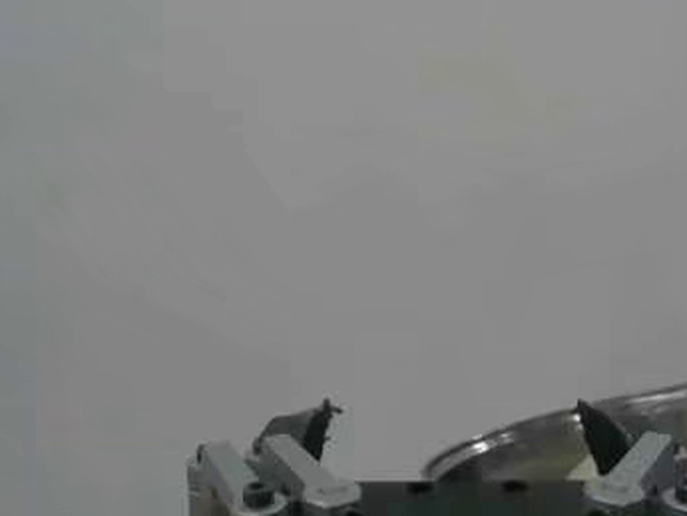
i need the depth for the spot at pixel [482, 12] -> 76.5 centimeters
Looking at this photo, what's the depth of the spot at pixel [198, 164]? -> 71.1 centimeters
What depth would a depth sensor at the camera report for the spot at pixel [514, 20]? -> 76.8 centimeters
